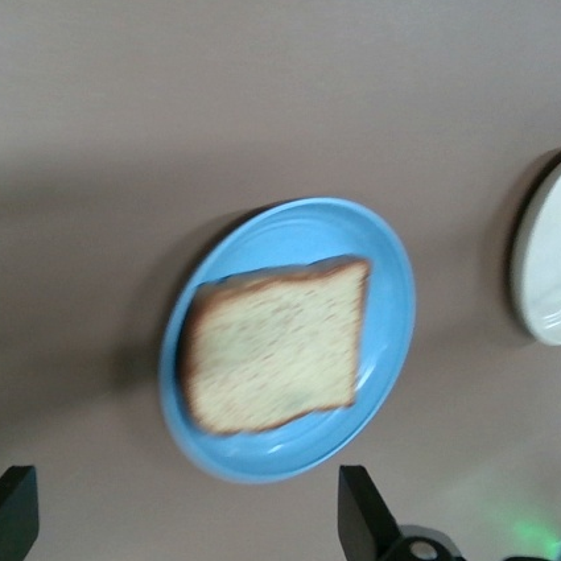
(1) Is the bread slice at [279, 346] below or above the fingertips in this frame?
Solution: above
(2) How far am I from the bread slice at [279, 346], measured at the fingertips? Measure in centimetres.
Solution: ~17.7 cm
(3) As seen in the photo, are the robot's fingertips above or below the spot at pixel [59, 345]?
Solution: below
